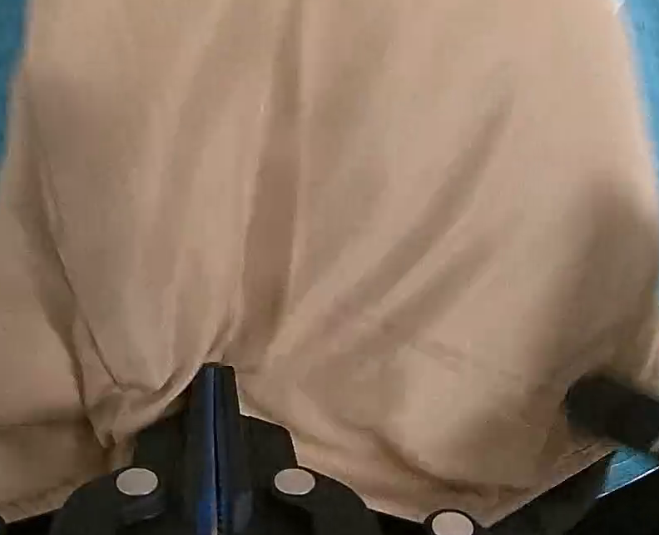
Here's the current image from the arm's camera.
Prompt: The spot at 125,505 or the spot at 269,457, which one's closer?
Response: The spot at 125,505.

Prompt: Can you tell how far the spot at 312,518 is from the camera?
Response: 72 millimeters.

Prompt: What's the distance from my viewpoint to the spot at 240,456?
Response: 85 millimeters.

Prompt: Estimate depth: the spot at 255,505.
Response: 76 millimeters.

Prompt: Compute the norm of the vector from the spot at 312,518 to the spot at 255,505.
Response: 11 millimeters.

